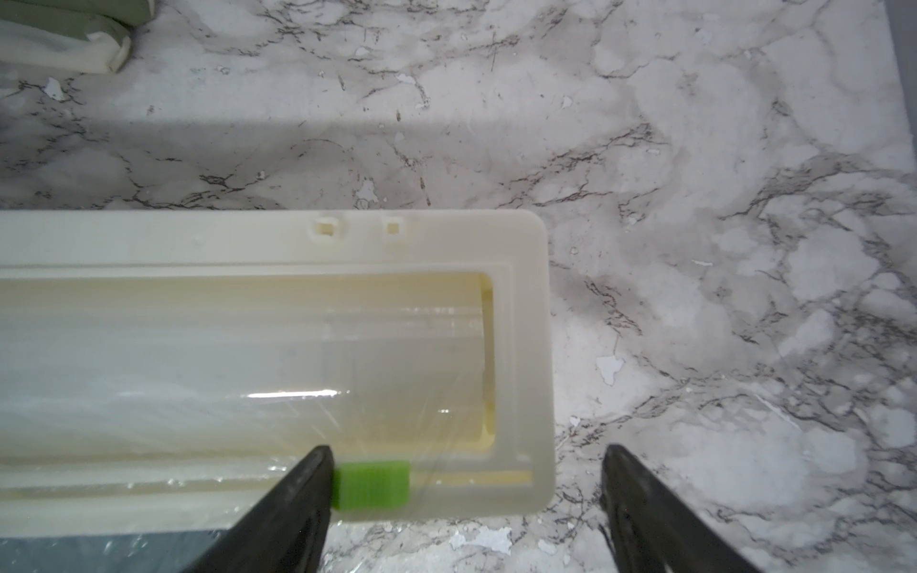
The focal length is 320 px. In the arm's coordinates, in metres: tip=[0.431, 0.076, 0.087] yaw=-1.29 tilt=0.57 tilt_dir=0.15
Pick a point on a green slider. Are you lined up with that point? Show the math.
Green slider: at (370, 484)
Where the gripper would land: (459, 455)
Offset right in the image ≈ -0.028 m
Offset up in the image ≈ -0.007 m
Image right, in the arm's axes = (cos(yaw), sin(yaw)) = (cos(-1.29), sin(-1.29)) = (0.277, -0.961)
Image up, in the arm's axes = (-sin(yaw), cos(yaw)) = (0.961, 0.277)
Move = offset right × image right + offset up × image up = -0.028 × (0.277, -0.961) + (-0.007) × (0.961, 0.277) = (-0.014, 0.025) m
Goal = tip + move = (0.431, 0.076) + (-0.014, 0.025) = (0.417, 0.101) m
Distance to move = √((-0.014)² + 0.025²) = 0.029 m
Lined up (within 0.02 m)? 0.029 ≥ 0.02, so no
